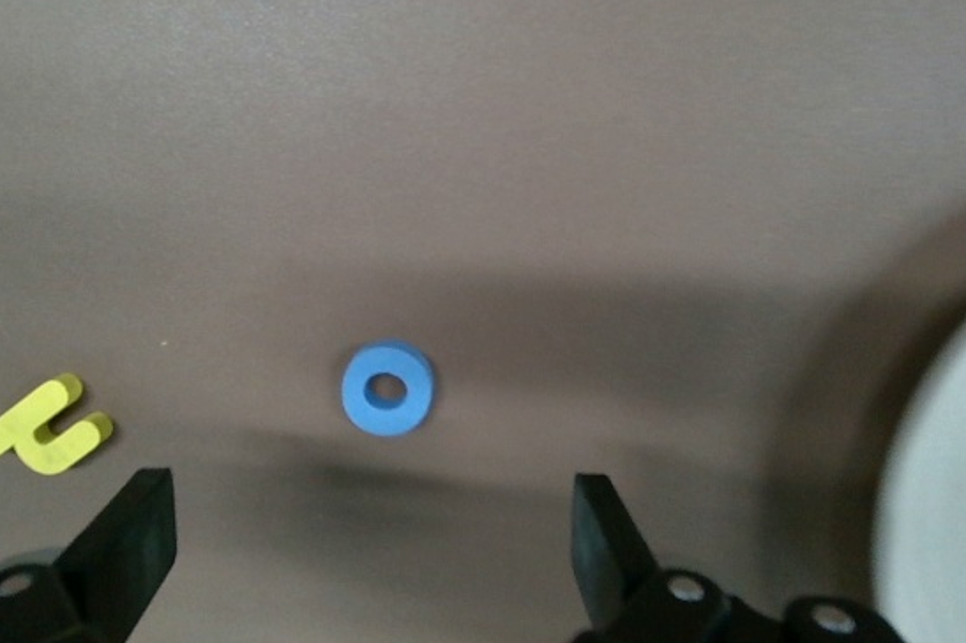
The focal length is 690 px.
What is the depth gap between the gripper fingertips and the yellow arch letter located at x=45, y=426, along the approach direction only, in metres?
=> ~0.036 m.
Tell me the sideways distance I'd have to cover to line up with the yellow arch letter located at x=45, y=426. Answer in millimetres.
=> 100 mm left.
